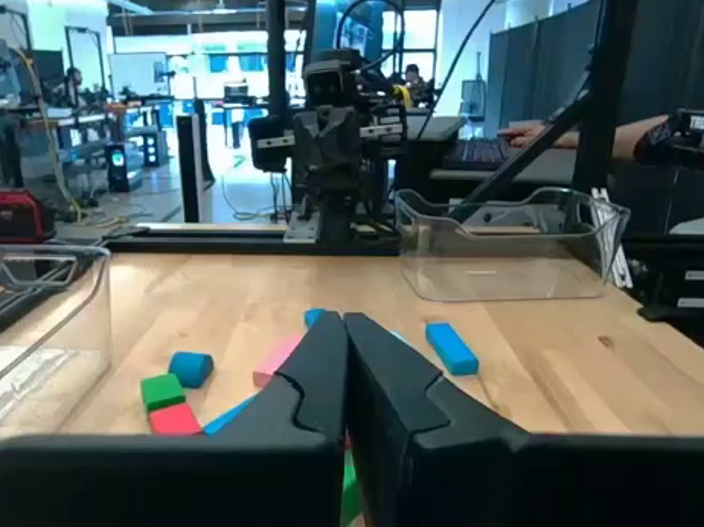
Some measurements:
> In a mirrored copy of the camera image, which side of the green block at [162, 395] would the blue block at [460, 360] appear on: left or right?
left
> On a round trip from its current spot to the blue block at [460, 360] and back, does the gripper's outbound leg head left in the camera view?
no
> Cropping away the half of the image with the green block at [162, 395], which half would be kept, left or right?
right
